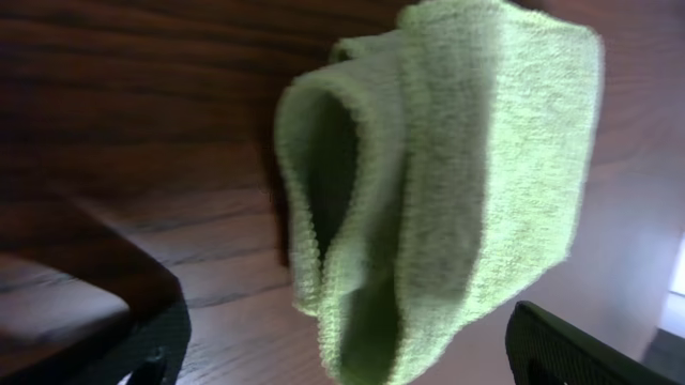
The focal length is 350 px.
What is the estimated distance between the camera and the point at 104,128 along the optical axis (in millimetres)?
77

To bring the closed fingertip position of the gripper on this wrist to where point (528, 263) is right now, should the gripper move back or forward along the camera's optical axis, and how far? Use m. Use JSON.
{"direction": "forward", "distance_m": 0.053}

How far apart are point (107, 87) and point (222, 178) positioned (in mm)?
33

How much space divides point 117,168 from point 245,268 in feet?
0.15

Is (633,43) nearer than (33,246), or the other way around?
(33,246)

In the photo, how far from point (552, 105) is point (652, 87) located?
0.991 feet

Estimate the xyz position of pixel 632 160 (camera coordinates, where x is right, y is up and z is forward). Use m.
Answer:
(0.281, 0.031, 0.337)

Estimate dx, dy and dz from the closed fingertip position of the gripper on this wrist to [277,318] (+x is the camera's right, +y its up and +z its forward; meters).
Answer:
(-0.022, -0.009, 0.023)

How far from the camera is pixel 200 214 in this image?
0.310 feet

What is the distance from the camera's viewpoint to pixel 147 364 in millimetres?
80

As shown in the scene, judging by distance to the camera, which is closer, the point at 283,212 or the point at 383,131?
the point at 383,131

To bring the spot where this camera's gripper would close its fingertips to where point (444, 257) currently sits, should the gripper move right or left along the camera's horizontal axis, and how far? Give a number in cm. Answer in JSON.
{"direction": "right", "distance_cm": 2.5}

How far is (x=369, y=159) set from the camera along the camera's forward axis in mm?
69

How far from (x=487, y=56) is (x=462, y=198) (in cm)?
3.2

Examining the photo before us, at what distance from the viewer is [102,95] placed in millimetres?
75

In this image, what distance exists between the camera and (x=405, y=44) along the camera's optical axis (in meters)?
0.07

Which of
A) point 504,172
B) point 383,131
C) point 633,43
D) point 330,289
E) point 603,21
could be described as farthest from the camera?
point 633,43

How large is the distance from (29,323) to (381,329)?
8.5cm

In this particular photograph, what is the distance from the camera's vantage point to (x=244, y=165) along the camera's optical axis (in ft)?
0.33

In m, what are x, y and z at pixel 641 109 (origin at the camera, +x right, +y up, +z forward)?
(0.274, 0.077, 0.318)

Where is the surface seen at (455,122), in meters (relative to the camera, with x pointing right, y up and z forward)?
(0.024, 0.015, 0.076)

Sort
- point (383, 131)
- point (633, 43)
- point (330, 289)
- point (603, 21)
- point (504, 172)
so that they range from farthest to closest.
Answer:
point (633, 43), point (603, 21), point (504, 172), point (330, 289), point (383, 131)

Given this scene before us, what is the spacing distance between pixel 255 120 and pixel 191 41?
0.03m

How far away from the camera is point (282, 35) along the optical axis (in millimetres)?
97

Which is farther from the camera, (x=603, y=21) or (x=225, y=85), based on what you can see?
(x=603, y=21)

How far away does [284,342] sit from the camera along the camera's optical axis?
0.12m

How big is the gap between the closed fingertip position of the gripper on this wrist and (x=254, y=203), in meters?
0.04
